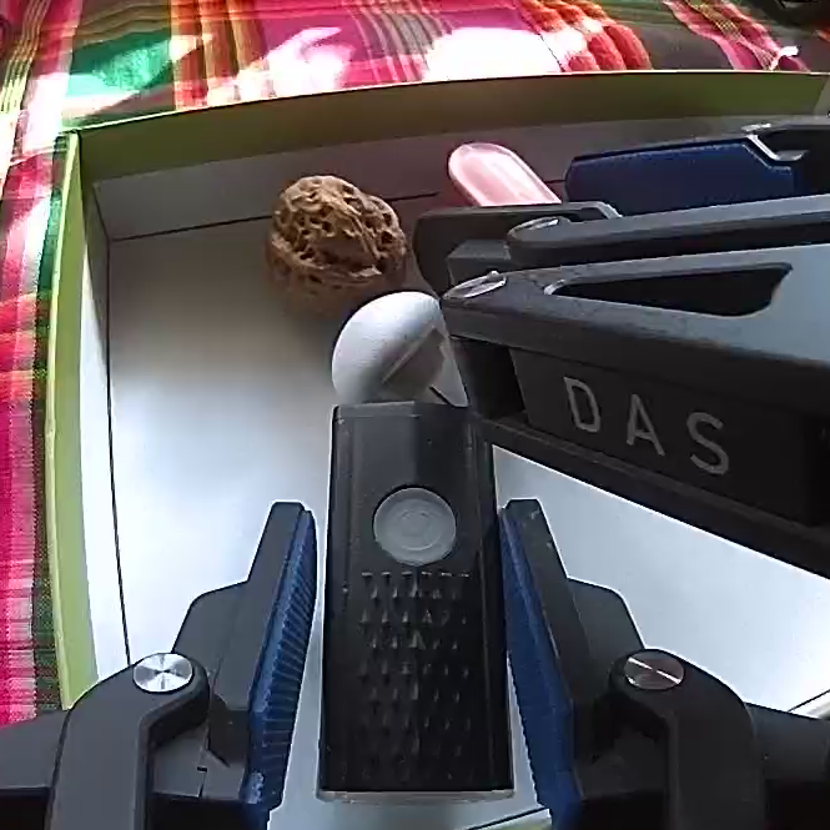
How much distance separates the camera from the walnut in centimeters?
15.0 cm
Determine the physical width of the walnut. Give it in centimeters.
2.9 cm
